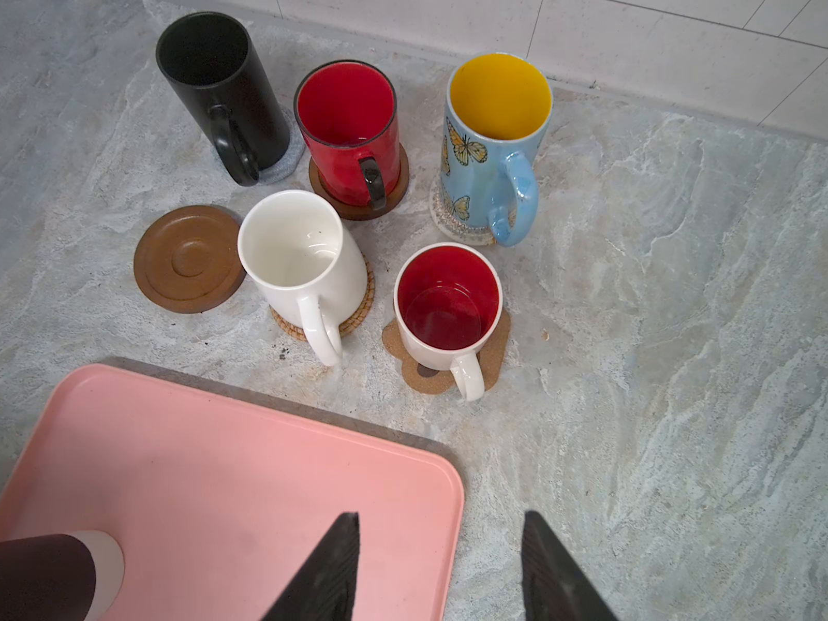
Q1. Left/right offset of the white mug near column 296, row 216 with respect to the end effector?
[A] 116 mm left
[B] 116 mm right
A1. [A] 116 mm left

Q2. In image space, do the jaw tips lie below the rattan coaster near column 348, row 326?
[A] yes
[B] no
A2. [A] yes

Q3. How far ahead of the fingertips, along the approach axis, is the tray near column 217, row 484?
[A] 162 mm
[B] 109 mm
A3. [A] 162 mm

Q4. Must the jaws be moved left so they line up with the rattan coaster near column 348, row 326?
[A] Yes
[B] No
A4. [A] Yes

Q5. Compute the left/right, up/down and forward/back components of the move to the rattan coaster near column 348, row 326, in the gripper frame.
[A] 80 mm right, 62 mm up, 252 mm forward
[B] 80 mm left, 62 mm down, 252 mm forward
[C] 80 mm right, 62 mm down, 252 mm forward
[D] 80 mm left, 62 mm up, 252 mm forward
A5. [B] 80 mm left, 62 mm down, 252 mm forward

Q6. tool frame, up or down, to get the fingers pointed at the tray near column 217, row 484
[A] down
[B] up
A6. [A] down

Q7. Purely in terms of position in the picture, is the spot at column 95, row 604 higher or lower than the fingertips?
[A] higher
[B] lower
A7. [B] lower

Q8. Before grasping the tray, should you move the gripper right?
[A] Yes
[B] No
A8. [B] No

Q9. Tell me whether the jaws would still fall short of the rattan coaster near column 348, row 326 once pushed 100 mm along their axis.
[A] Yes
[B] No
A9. [A] Yes

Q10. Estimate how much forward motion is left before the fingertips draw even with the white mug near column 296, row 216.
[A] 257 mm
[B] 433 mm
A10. [A] 257 mm

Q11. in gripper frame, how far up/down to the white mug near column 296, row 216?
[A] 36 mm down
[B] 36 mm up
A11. [B] 36 mm up

